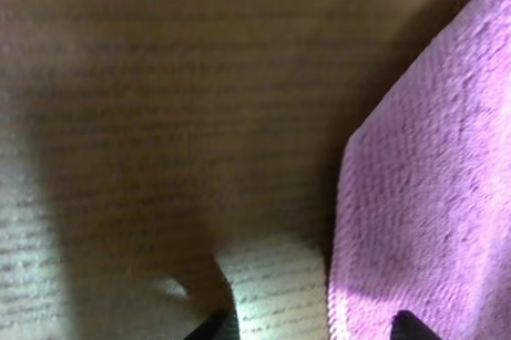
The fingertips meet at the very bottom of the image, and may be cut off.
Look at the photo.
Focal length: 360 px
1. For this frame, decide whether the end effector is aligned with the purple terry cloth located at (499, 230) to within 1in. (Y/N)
N
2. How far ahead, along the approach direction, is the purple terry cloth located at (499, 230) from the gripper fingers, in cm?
3.1cm
